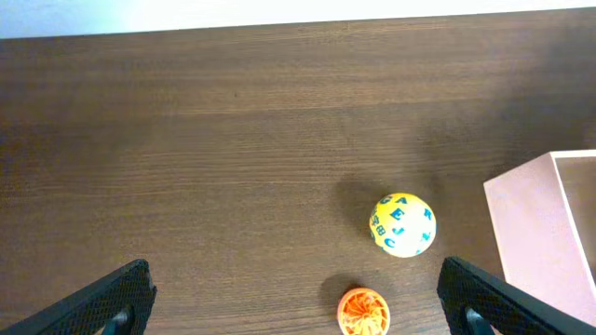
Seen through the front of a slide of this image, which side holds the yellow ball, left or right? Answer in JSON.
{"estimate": "right"}

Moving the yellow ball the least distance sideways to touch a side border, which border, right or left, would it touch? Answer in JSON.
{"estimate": "right"}

